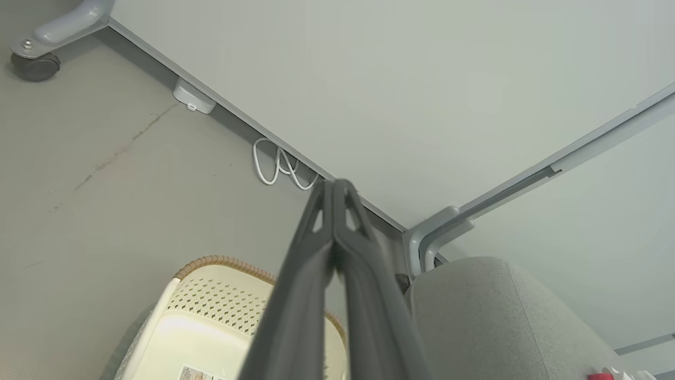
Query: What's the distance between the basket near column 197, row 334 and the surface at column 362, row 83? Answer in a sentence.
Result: That's roughly 55.3 centimeters.
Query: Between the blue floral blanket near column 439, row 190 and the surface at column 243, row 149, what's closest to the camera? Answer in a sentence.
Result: I don't see the blue floral blanket anywhere in the frame.
